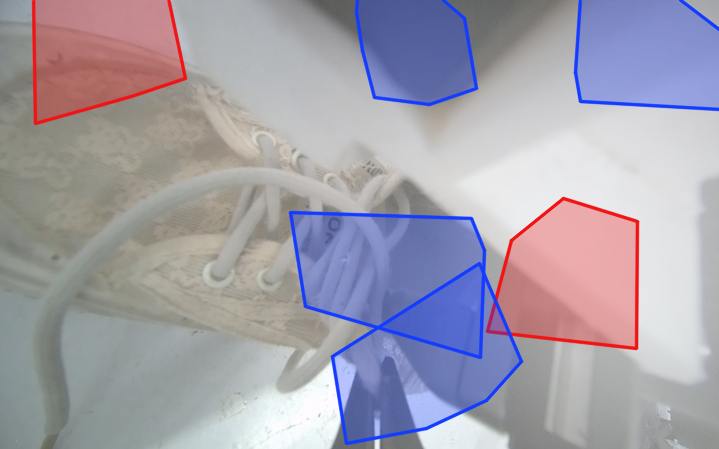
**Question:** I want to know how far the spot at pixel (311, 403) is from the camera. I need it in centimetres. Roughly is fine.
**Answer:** The z-distance from the camera to the spot at pixel (311, 403) is 14 centimeters.

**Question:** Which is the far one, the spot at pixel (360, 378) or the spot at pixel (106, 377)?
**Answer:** Looking at the spot at pixel (360, 378) and the spot at pixel (106, 377), the one further back is the spot at pixel (106, 377).

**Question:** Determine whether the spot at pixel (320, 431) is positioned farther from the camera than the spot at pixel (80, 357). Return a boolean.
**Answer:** true

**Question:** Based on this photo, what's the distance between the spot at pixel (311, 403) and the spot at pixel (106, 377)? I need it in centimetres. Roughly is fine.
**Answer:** Measured point to point, the spot at pixel (311, 403) and the spot at pixel (106, 377) are 9 centimeters apart.

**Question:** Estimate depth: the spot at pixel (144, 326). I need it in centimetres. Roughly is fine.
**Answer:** In this image, the depth of the spot at pixel (144, 326) is roughly 11 centimeters.

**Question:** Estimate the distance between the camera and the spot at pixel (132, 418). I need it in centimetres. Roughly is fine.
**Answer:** In camera coordinates, the spot at pixel (132, 418) has a depth of 10 centimeters.

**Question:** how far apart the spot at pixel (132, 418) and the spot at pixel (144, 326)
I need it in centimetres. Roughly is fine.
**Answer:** The 3D distance between the spot at pixel (132, 418) and the spot at pixel (144, 326) comes to 3 centimeters.

